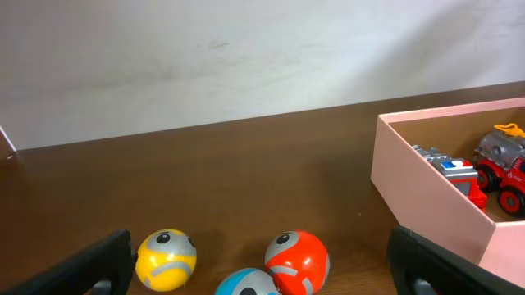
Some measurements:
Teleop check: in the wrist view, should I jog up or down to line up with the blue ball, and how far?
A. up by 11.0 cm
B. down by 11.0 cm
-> B. down by 11.0 cm
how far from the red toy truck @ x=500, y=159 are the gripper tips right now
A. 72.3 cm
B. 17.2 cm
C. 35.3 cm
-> C. 35.3 cm
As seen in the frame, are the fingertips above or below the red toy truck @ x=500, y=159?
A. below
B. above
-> A. below
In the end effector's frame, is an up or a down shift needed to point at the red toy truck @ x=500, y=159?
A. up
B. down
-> B. down
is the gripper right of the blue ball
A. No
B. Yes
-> B. Yes
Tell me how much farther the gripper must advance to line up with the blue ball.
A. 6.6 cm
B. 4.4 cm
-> A. 6.6 cm
